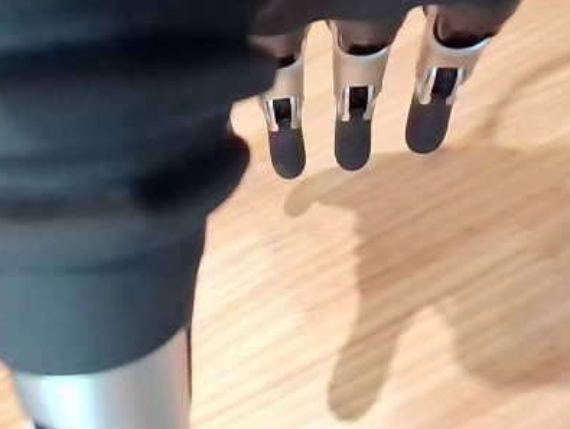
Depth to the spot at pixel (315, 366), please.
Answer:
0.204 m
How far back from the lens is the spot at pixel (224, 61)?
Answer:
0.054 m
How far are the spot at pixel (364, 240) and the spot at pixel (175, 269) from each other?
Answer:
0.170 m
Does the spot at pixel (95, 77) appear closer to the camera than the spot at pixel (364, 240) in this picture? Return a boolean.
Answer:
true
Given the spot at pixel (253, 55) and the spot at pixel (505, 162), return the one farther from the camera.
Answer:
the spot at pixel (505, 162)
